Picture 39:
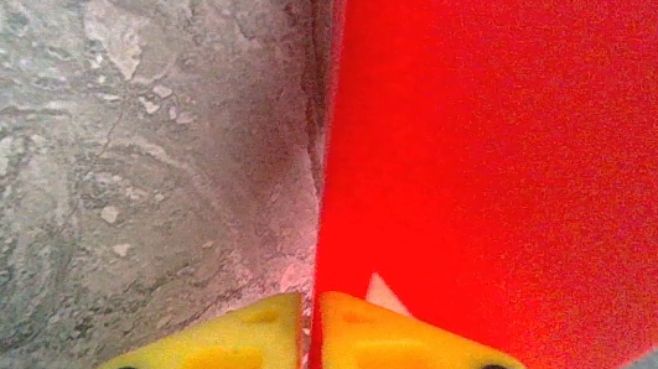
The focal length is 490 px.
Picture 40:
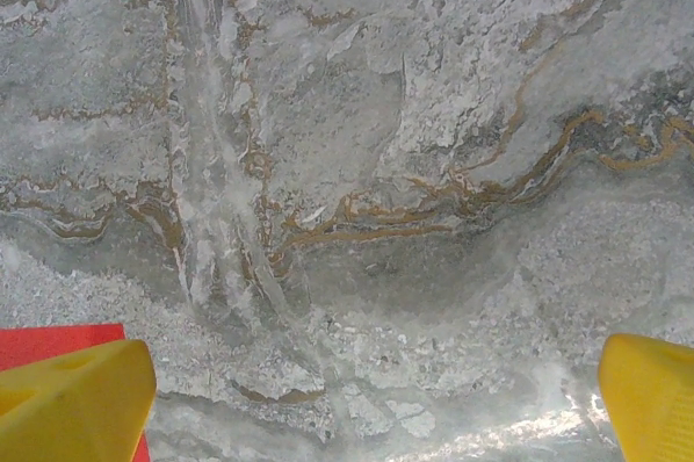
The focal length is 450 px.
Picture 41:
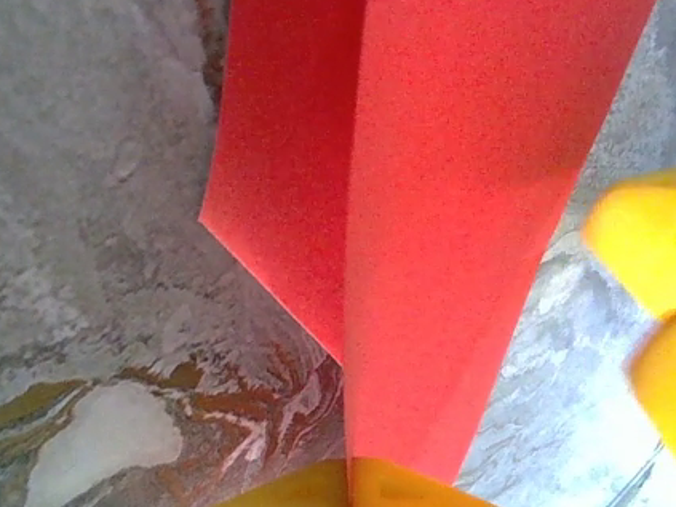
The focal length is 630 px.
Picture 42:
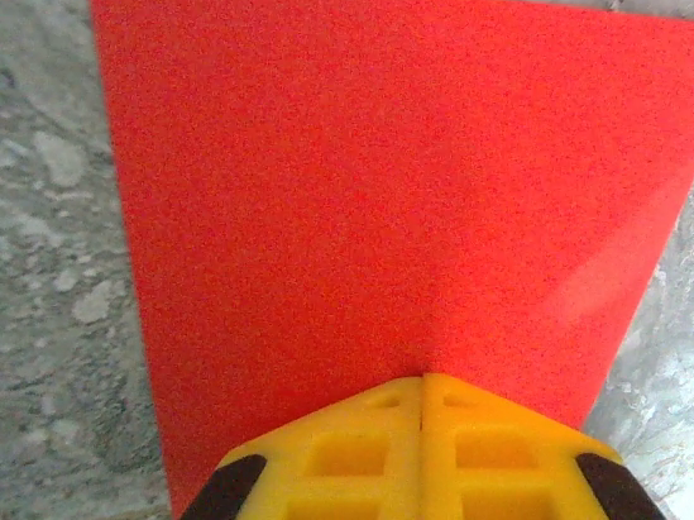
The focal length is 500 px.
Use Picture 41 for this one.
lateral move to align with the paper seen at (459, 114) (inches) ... right by 0.7
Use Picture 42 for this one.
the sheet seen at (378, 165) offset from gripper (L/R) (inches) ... left by 0.2
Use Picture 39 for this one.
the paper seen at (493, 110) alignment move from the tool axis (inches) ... right by 1.2, up by 1.6
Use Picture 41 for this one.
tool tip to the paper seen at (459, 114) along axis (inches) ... 1.1
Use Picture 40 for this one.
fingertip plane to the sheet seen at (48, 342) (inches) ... 3.5
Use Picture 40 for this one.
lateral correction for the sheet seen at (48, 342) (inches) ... left by 6.0
